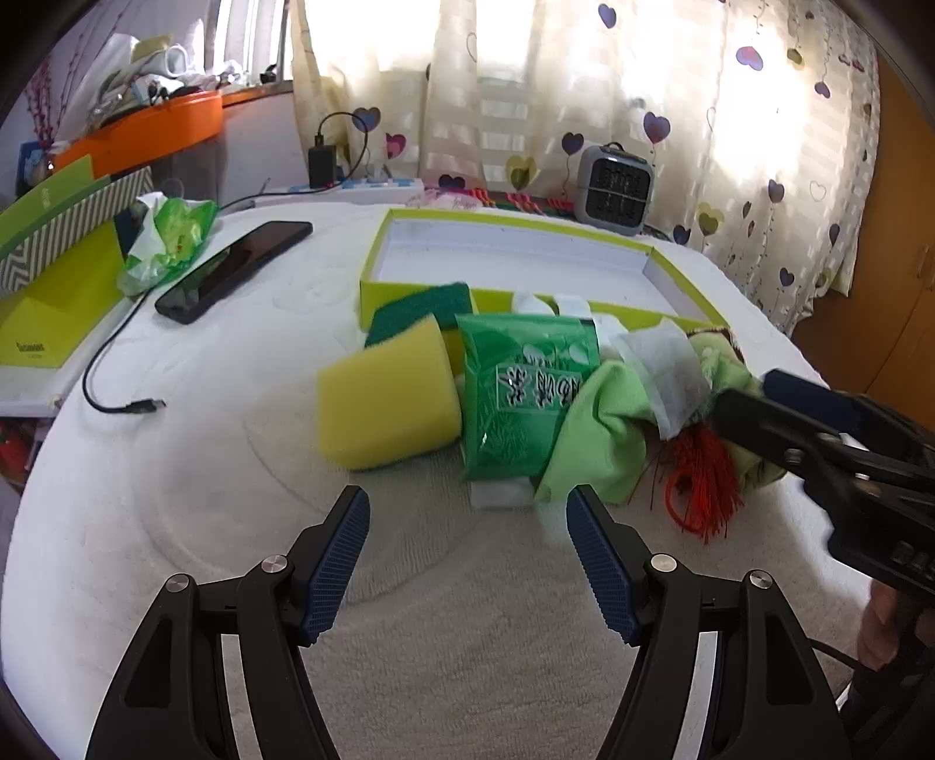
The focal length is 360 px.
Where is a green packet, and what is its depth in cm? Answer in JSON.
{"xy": [526, 398], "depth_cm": 14.3}
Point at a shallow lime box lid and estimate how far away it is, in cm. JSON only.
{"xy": [515, 231], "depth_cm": 31.7}
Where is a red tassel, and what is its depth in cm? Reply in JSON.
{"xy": [702, 486], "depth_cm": 14.4}
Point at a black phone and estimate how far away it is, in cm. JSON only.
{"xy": [234, 269], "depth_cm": 24.4}
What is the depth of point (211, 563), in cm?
10.8
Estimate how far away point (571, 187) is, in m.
0.558
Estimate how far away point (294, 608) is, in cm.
6.2
